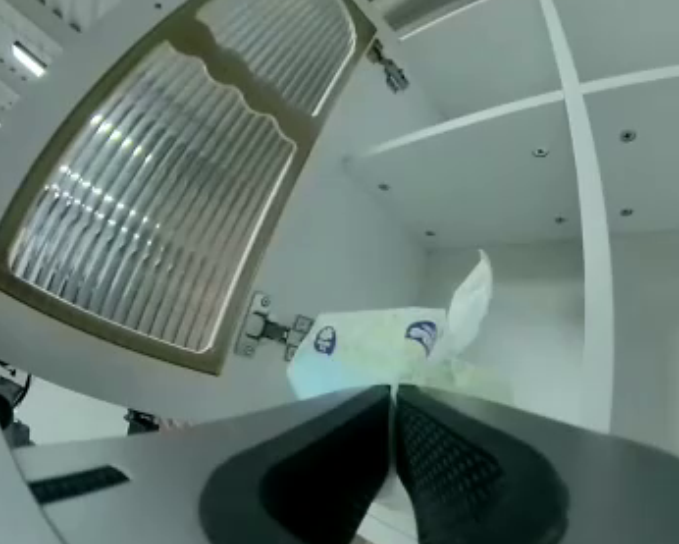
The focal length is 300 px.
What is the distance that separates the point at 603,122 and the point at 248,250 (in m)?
0.349

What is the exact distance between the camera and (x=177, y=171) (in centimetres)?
25.3

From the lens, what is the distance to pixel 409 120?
0.472 m

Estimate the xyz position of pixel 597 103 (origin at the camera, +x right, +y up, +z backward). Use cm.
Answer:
(20.0, 13.4, -15.7)

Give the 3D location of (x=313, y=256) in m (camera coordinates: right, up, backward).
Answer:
(-0.031, 0.018, -0.342)

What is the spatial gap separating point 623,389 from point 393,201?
1.252ft

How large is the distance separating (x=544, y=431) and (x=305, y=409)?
0.073m

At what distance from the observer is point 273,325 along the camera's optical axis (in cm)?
30.8

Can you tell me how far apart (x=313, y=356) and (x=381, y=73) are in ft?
1.509

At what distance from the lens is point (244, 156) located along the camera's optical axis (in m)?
0.293

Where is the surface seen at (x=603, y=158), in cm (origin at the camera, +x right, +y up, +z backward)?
(24.7, 10.6, -19.9)

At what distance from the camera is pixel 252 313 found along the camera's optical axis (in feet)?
0.964

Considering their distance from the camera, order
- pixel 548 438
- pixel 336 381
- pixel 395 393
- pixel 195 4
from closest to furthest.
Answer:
pixel 548 438 < pixel 395 393 < pixel 336 381 < pixel 195 4

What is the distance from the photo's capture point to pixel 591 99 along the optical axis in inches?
6.18

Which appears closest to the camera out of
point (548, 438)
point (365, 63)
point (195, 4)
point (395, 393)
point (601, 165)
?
point (548, 438)

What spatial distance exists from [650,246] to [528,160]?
21.9 centimetres

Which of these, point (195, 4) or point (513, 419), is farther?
point (195, 4)

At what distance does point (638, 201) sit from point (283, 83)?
17.34 inches

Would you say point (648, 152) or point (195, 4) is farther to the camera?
point (195, 4)

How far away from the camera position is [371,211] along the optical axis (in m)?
0.409

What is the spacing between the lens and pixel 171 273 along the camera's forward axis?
0.825 ft

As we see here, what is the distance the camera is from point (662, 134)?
0.146 m

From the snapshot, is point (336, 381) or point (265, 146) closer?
point (336, 381)
